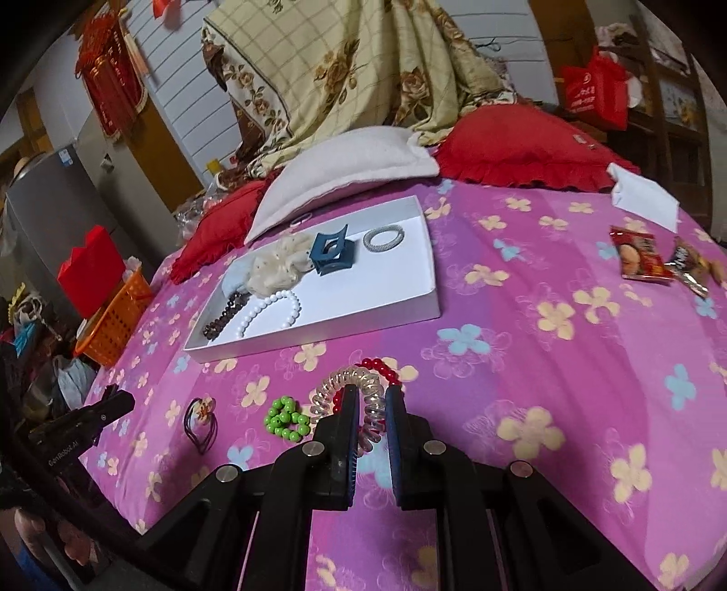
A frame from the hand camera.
Along the camera's viewing axis, the surface at 331,442 is 9 centimeters out.
From the viewpoint of this photo, the surface at 345,497 is 7 centimeters away.
Seen from the camera, of the surface at 388,146 and the surface at 268,458 the further one is the surface at 388,146.
